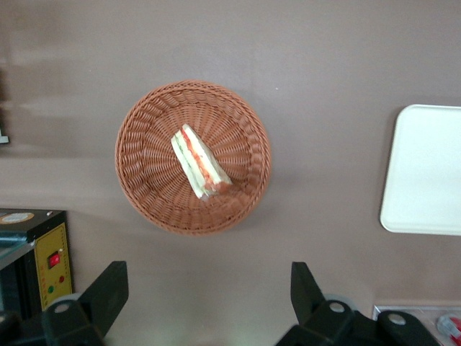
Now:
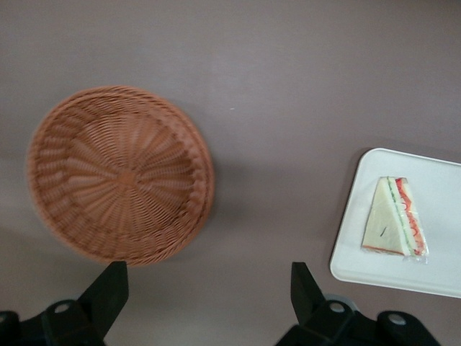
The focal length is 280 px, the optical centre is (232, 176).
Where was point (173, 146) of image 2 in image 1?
[231, 127]
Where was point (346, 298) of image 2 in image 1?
[399, 249]
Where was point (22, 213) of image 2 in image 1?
[109, 201]
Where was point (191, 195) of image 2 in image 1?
[250, 168]
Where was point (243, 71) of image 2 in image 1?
[282, 54]
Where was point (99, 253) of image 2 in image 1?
[177, 227]
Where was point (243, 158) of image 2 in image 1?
[291, 130]
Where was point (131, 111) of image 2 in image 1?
[192, 102]
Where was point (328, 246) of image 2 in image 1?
[376, 202]
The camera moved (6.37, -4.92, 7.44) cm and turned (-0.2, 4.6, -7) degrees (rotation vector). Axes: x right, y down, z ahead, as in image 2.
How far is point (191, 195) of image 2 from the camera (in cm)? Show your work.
Match in image 1: (250, 168)
Lens distortion: small
Corrected for the turn = (250, 168) rotated by (0.2, -4.6, 7) degrees = (228, 168)
Shift in x = 228 - 191 = 37 px
Pixels from centre = 228 - 232 = -4 px
Depth = (focal length × move right - pixels from centre × move ahead) / shift = (280 × 6.37 - (-4) × 7.44) / 37 = (1783.6 - (-29.76)) / 37 = 1813.36 / 37 = 49.0 cm
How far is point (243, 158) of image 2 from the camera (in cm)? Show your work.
Match in image 1: (291, 130)
Lens distortion: small
Corrected for the turn = (291, 130) rotated by (0.2, -4.6, 7) degrees = (273, 136)
Shift in x = 273 - 243 = 30 px
Pixels from centre = 273 - 232 = 41 px
Depth = (focal length × move right - pixels from centre × move ahead) / shift = (280 × 6.37 - 41 × 7.44) / 30 = (1783.6 - 305.04) / 30 = 1478.56 / 30 = 49.3 cm
